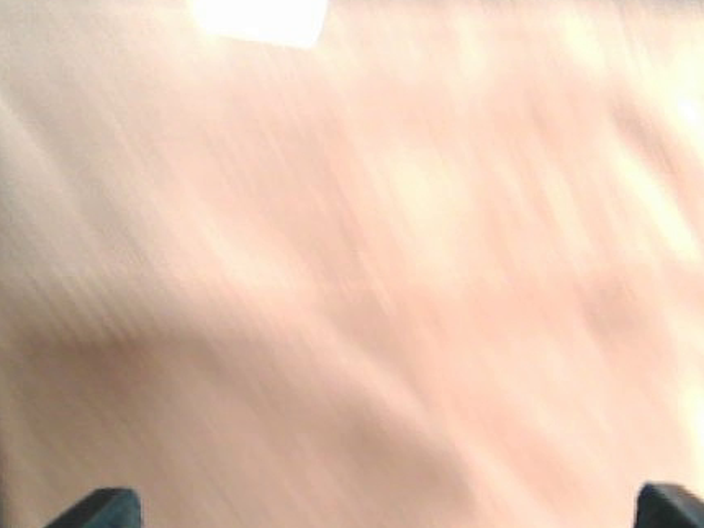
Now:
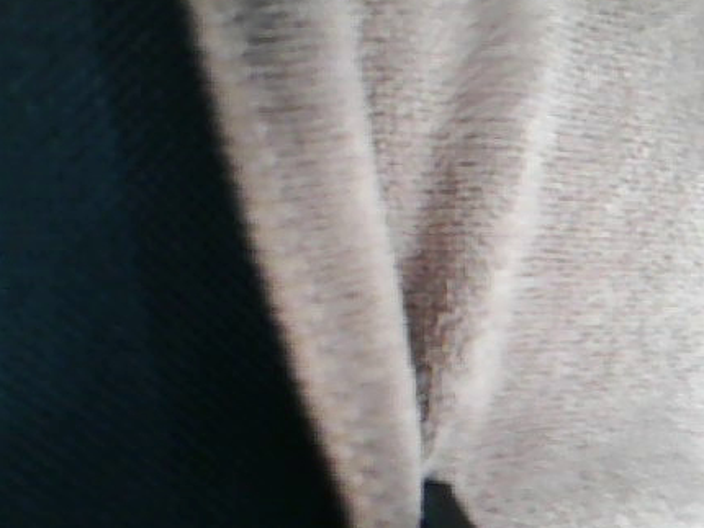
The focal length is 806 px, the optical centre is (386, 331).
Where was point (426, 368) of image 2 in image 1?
out of view
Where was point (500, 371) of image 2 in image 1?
out of view
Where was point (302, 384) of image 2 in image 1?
out of view
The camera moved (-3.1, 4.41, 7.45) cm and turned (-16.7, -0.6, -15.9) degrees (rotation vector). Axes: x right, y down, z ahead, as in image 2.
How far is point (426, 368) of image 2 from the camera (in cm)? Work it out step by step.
Match in image 1: out of view, so can't triangulate
Estimated depth ≈ 11.3 cm
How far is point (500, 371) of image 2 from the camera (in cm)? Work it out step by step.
Match in image 1: out of view, so can't triangulate
Estimated depth ≈ 12.1 cm
